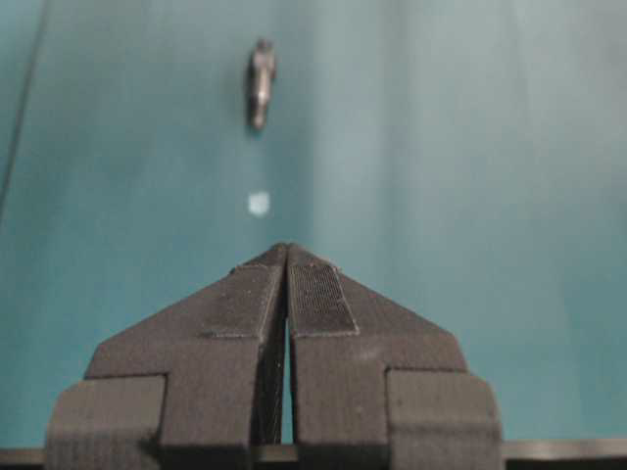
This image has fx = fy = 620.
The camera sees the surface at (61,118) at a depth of 379 mm.
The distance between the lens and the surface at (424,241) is 364 mm.
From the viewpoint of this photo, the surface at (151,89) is 393 mm away.
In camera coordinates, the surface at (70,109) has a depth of 382 mm.
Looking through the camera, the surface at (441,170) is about 390 mm away.
